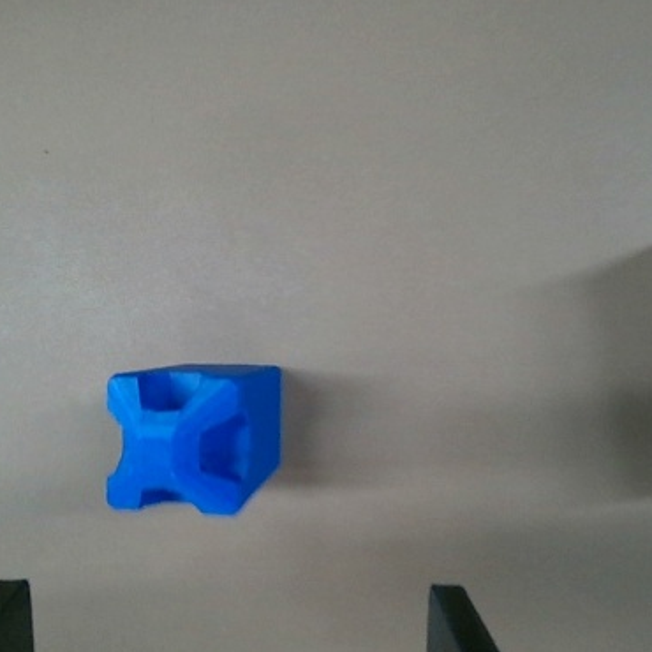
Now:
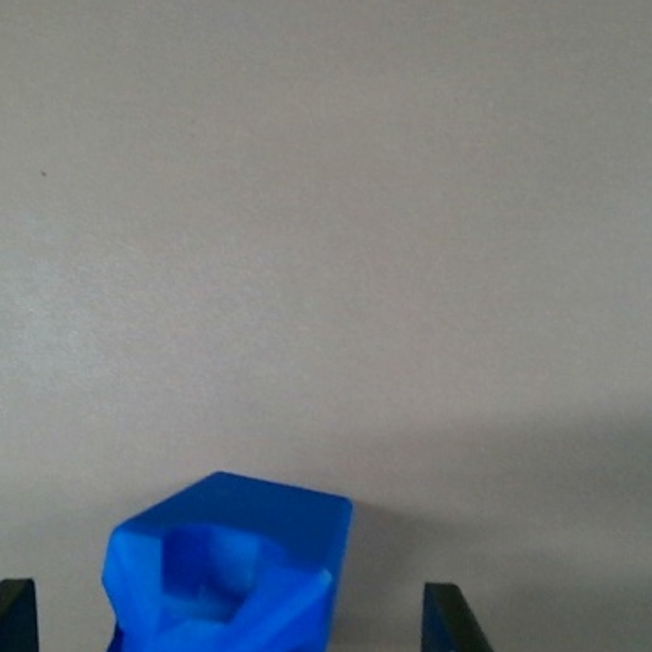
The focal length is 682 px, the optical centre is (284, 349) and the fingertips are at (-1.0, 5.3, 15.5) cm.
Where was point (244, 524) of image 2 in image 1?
[190, 369]
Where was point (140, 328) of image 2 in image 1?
[122, 260]
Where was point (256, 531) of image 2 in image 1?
[196, 370]
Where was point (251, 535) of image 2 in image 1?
[193, 371]
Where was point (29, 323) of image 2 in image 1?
[42, 261]
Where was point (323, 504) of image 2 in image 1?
[259, 369]
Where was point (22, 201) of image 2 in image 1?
[31, 173]
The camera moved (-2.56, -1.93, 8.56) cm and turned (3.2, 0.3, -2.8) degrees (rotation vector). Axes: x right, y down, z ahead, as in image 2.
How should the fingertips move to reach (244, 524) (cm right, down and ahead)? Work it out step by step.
Same point in image 1: (190, 369)
Lens distortion: small
Without the rotation = (190, 369) rotated by (-3.2, -0.3, 2.8) degrees = (184, 403)
Shift in y = 403 - 524 = -121 px
Pixels from centre = 403 - 349 = 54 px
Depth = (focal length * move down - pixels from centre * move ahead) / shift = (682 * (-1.93) - 54 * 8.56) / (-121) = (-1316.26 - 462.24) / (-121) = -1778.5 / (-121) = 14.7 cm
Right of the camera = (x - centre x) * depth / focal length = (244 - 284) * 14.7 / 682 = -0.9 cm
Down from the camera = (y - centre y) * depth / focal length = (524 - 349) * 14.7 / 682 = 3.8 cm
Offset = (right, down, depth) - fingertips = (-0.9, 3.8, 14.7) - (-1.0, 5.3, 15.5) = (0.1, -1.5, -0.8) cm
Would the fingertips close on that exact spot? maybe
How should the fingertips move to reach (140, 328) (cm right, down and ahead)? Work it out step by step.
Same point in image 1: (122, 260)
Lens distortion: small
Without the rotation = (122, 260) rotated by (-3.2, -0.3, 2.8) degrees = (123, 291)
Shift in y = 291 - 328 = -37 px
Pixels from centre = 291 - 349 = -58 px
Depth = (focal length * move down - pixels from centre * move ahead) / shift = (682 * (-1.93) - (-58) * 8.56) / (-37) = (-1316.26 - (-496.48)) / (-37) = -819.78 / (-37) = 22.2 cm
Right of the camera = (x - centre x) * depth / focal length = (140 - 284) * 22.2 / 682 = -4.7 cm
Down from the camera = (y - centre y) * depth / focal length = (328 - 349) * 22.2 / 682 = -0.7 cm
Offset = (right, down, depth) - fingertips = (-4.7, -0.7, 22.2) - (-1.0, 5.3, 15.5) = (-3.7, -6.0, 6.7) cm
Would the fingertips close on that exact spot? no
